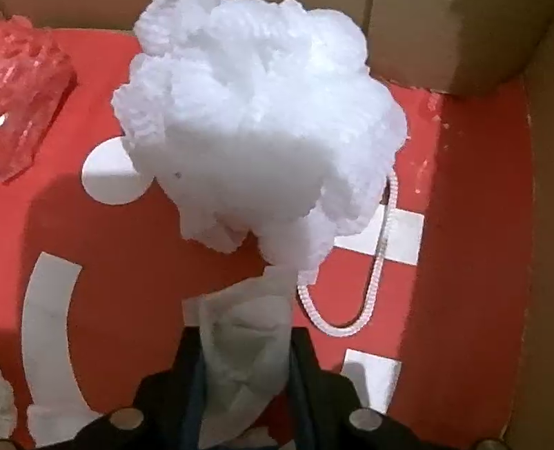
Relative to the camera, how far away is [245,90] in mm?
94

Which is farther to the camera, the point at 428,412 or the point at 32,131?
the point at 32,131

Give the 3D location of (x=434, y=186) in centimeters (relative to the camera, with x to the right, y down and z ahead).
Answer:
(6.2, -1.5, 15.9)

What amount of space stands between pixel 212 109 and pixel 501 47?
0.12 meters

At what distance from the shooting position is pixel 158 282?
144mm

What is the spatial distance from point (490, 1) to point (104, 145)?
163mm

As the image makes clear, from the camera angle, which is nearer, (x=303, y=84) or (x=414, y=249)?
(x=303, y=84)

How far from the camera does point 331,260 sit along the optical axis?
14.7 centimetres

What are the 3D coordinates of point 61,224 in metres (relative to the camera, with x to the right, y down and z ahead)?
(-0.085, -0.001, 0.152)

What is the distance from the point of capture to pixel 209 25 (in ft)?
0.29

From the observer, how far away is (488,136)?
0.15m

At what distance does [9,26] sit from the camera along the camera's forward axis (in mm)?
135

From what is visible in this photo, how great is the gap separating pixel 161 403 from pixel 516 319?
102mm

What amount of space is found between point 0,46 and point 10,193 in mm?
64

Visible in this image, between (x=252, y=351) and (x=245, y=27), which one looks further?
(x=252, y=351)

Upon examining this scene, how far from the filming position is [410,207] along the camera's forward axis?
0.16 metres

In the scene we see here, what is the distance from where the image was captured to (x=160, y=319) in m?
0.14

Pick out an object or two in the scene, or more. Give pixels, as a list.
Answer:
- white mesh bath pouf (259, 128)
